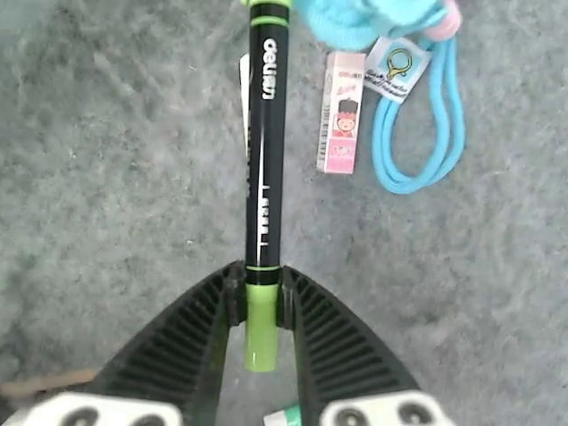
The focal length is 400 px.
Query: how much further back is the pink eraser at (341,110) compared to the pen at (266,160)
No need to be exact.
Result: 0.08 m
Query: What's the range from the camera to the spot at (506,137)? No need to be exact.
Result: 0.24 m
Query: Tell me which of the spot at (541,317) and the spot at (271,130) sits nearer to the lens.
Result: the spot at (271,130)
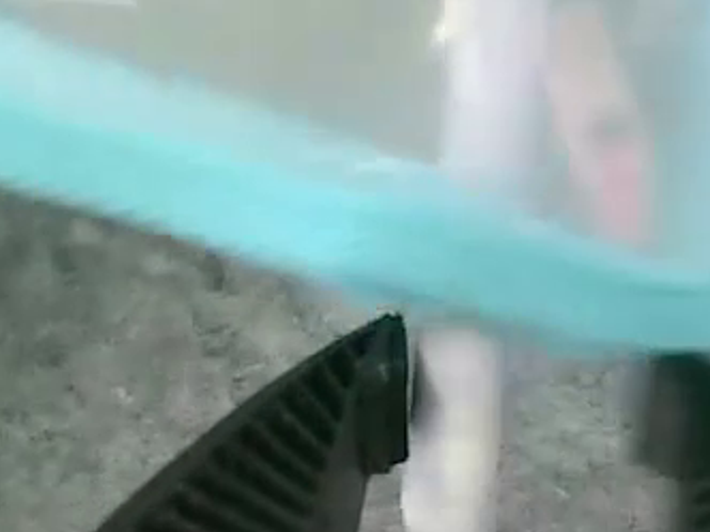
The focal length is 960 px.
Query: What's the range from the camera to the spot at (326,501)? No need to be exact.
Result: 0.10 m
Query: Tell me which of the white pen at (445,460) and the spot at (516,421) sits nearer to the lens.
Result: the white pen at (445,460)
